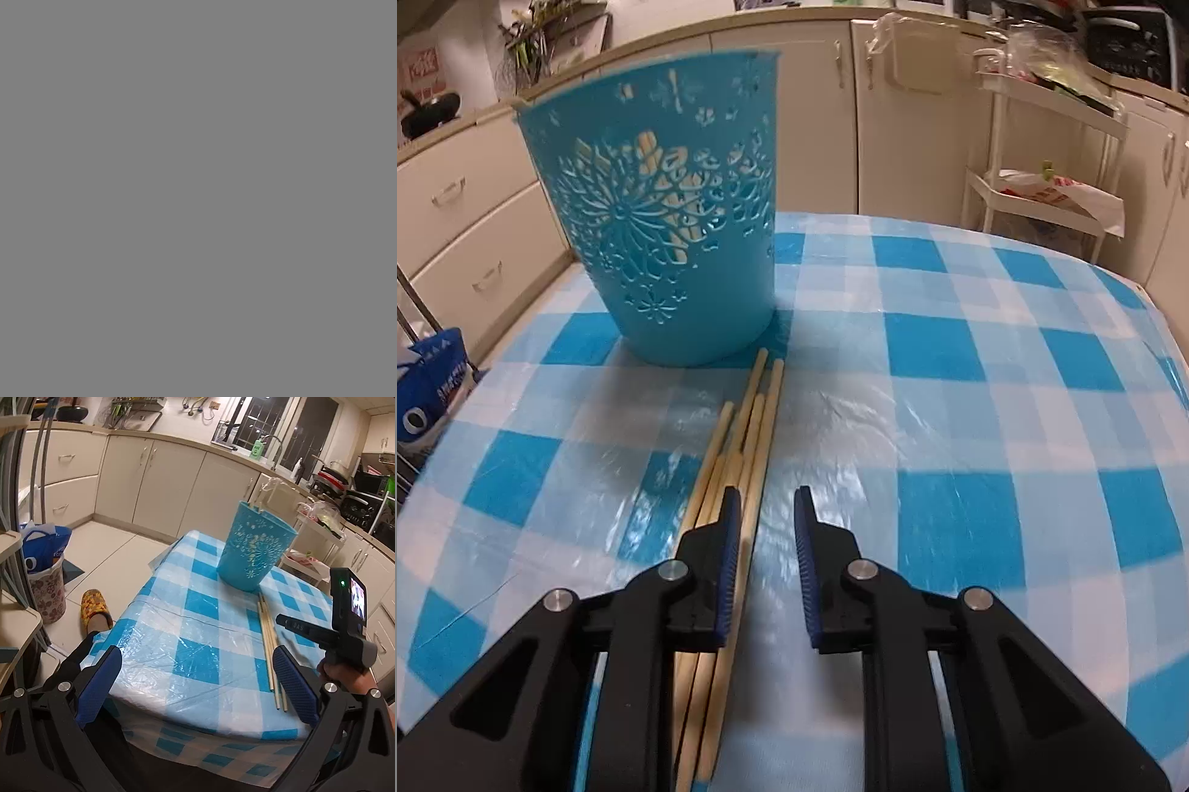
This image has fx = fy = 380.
[request] Camera-to-perforated turquoise plastic basket located at (669, 226) range? No need to be exact.
[reply] Approx. 14 centimetres.
[request] Tell me the distance between the camera and the spot at pixel (688, 209). No need to be exact.
[reply] Approx. 13 centimetres.
[request] Is it the spot at pixel (848, 253) or the spot at pixel (625, 124) that's closer to the camera?
[reply] The spot at pixel (625, 124).
[request] How far from the camera would you say the spot at pixel (822, 482) is? No need to be exact.
[reply] Approx. 16 centimetres.
[request] Who's farther from the camera here, the spot at pixel (825, 562) or the spot at pixel (1016, 550)?
[reply] The spot at pixel (1016, 550).
[request] How far into the scene is the spot at pixel (877, 548), counting from the camera? No need to be exact.
[reply] Approx. 13 centimetres.
[request] How far apart are the spot at pixel (822, 482) and the perforated turquoise plastic basket located at (669, 226) in real space, point to point? No need to be exact.
[reply] Approx. 13 centimetres.
